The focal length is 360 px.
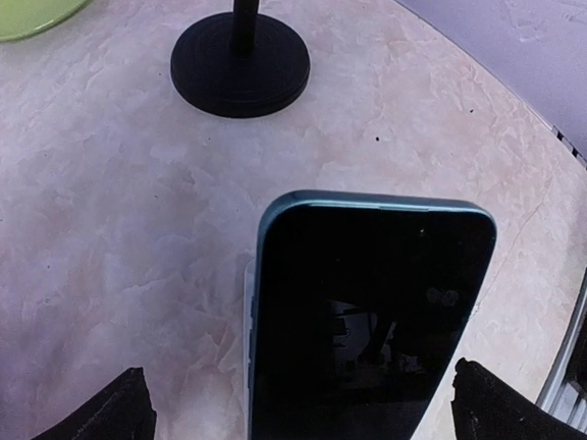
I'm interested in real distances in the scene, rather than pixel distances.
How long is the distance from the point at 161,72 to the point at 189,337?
0.658ft

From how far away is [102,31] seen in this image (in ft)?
0.871

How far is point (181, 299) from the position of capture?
20.2cm

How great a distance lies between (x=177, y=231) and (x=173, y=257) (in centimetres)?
1.6

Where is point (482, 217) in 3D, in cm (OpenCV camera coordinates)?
(5.2, 0.0, 9.0)

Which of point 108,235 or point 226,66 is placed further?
point 226,66

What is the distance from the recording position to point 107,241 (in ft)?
0.673

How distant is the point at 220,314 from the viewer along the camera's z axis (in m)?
0.203

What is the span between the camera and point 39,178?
0.688ft

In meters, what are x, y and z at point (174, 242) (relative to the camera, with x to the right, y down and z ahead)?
(-0.073, 0.014, 0.213)

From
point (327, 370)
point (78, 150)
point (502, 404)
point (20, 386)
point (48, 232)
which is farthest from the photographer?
point (78, 150)

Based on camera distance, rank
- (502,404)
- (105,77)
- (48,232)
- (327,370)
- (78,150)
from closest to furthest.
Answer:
(502,404) < (327,370) < (48,232) < (78,150) < (105,77)

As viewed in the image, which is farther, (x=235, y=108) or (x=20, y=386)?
(x=235, y=108)

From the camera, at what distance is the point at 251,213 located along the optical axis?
22.9 cm

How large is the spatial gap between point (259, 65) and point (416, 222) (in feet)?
0.703

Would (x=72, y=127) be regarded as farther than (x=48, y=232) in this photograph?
Yes

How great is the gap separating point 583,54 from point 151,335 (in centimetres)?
50.4

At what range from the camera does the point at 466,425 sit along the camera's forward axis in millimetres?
83

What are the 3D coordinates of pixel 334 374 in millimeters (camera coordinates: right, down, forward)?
(13, 48, 105)

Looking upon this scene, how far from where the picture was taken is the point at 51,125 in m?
0.226

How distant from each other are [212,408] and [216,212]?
0.395 ft

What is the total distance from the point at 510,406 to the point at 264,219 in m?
0.074

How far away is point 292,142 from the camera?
254 millimetres
